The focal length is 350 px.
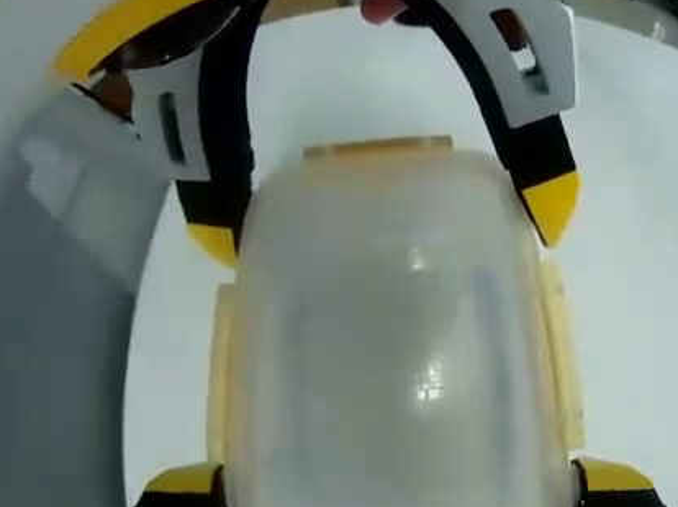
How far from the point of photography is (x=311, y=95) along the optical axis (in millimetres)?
287

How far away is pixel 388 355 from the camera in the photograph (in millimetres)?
127

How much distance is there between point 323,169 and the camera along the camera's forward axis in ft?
0.495

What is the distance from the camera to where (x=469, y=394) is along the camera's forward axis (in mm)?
114

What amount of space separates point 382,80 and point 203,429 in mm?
296

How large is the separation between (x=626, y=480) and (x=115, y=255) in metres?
0.321

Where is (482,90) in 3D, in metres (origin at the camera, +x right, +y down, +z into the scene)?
(0.034, -0.043, 0.076)

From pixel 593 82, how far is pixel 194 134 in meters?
0.356

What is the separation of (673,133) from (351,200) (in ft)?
1.092

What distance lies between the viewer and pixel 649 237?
6.47 inches

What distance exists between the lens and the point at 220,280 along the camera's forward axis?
21.2cm

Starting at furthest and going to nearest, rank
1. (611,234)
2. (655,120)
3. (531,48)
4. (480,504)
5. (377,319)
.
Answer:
(655,120) > (611,234) > (377,319) > (480,504) > (531,48)

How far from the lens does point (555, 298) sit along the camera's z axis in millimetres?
109

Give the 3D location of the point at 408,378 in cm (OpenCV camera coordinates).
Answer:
(2.6, 4.7, 12.2)

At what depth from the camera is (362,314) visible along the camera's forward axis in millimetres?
135

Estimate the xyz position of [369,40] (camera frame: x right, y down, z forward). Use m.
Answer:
(0.022, -0.235, 0.326)

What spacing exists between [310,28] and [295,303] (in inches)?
15.18

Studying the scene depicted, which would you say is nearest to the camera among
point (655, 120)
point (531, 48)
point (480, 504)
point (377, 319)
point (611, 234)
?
point (531, 48)

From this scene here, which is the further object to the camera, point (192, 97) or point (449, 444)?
point (449, 444)

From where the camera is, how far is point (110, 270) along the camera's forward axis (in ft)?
0.759

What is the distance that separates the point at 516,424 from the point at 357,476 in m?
0.062

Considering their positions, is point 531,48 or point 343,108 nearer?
point 531,48
